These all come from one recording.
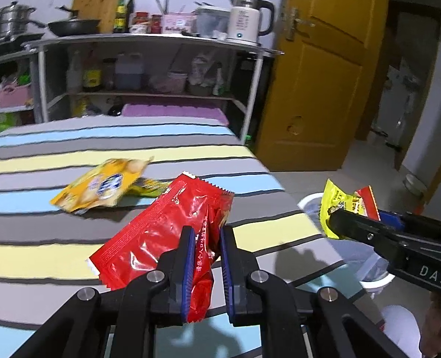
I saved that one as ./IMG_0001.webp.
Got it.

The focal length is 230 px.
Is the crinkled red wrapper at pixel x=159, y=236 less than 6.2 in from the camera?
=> yes
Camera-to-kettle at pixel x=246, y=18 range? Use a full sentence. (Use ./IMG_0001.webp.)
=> Looking through the camera, the kettle at pixel x=246, y=18 is about 31.0 in away.
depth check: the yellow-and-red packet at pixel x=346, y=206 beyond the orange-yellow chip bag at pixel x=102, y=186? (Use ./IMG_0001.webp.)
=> no
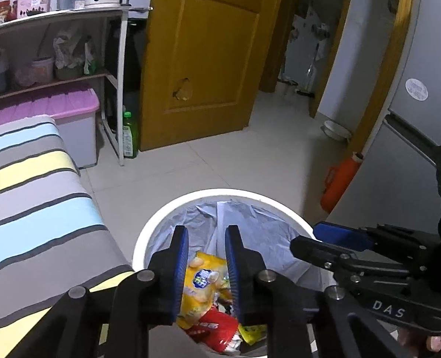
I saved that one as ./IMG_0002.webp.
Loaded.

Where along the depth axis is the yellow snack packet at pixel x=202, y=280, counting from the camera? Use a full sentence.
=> In this image, the depth of the yellow snack packet at pixel x=202, y=280 is roughly 12.7 in.
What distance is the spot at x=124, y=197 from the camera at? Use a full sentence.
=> From the viewpoint of this photo, the spot at x=124, y=197 is 35.3 in away.
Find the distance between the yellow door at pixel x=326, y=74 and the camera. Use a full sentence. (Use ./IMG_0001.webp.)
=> The yellow door at pixel x=326, y=74 is at a depth of 44.1 in.
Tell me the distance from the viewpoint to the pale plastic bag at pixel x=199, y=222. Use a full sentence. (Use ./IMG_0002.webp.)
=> Along the camera's viewing axis, the pale plastic bag at pixel x=199, y=222 is 13.3 in out.
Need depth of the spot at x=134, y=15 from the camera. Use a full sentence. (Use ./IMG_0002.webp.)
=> The spot at x=134, y=15 sits 37.2 in from the camera.
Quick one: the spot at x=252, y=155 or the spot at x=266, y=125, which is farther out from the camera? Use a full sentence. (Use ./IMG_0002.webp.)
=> Measured from the camera, the farther of the spot at x=266, y=125 and the spot at x=252, y=155 is the spot at x=266, y=125.
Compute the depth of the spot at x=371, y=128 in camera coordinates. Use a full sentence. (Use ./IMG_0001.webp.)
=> The spot at x=371, y=128 appears at a camera distance of 101.8 in.
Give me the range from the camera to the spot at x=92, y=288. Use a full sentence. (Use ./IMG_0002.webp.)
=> The distance between the lens and the spot at x=92, y=288 is 5.6 in.
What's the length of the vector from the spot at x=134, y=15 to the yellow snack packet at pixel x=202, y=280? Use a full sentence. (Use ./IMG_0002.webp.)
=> As the crow flies, the spot at x=134, y=15 to the yellow snack packet at pixel x=202, y=280 is 51.2 in.
